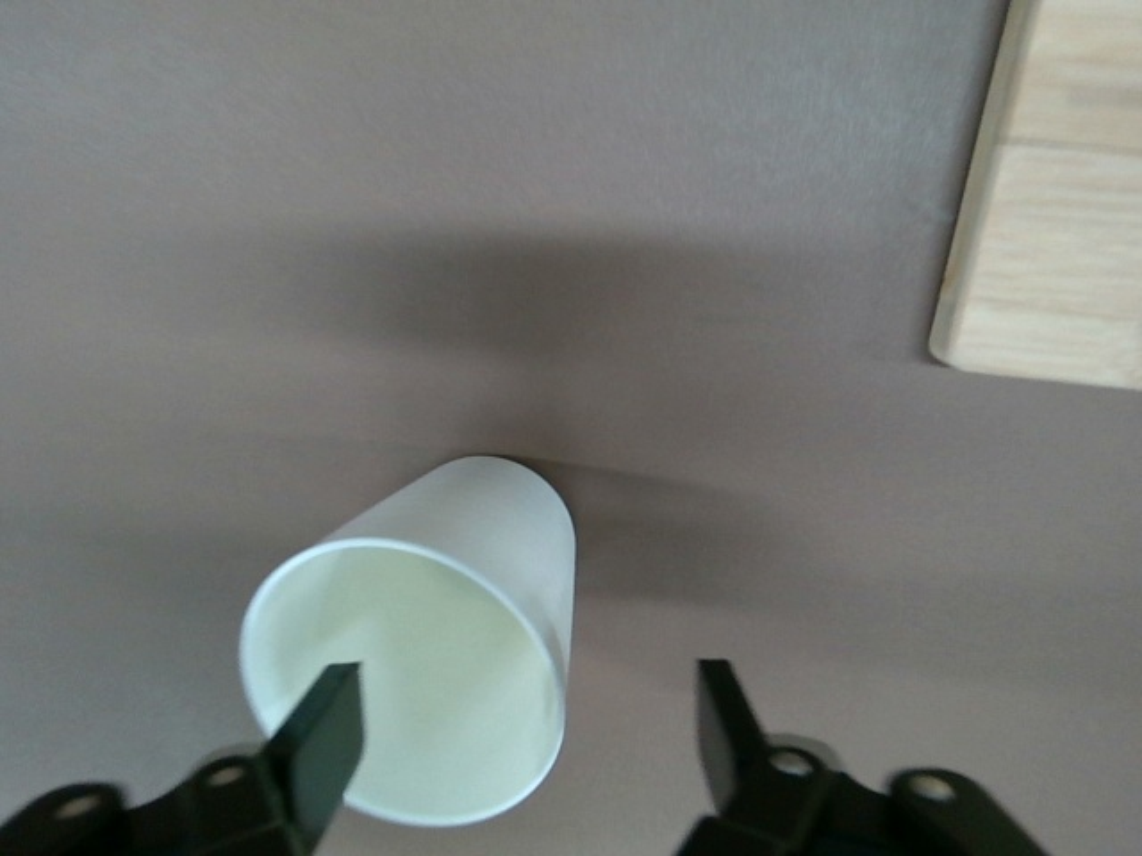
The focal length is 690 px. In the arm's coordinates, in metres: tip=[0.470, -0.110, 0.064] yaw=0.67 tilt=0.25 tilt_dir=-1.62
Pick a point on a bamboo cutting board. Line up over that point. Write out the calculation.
Bamboo cutting board: at (1041, 295)
Going straight down, the gripper lands at: (574, 551)
Error right in the image ≈ 0.122 m
Error up in the image ≈ 0.086 m
Image right, in the arm's axes = (cos(yaw), sin(yaw)) = (cos(0.67), sin(0.67)) = (0.784, 0.621)
Image up, in the arm's axes = (-sin(yaw), cos(yaw)) = (-0.621, 0.784)
Move = error right · image right + error up · image up = 0.122 · (0.784, 0.621) + 0.086 · (-0.621, 0.784) = (0.042, 0.143) m
Target = tip + move = (0.470, -0.110) + (0.042, 0.143) = (0.512, 0.033) m
Length of the move = √(0.042² + 0.143²) = 0.149 m
Lined up already (within 0.02 m)? 0.149 ≥ 0.02, so no
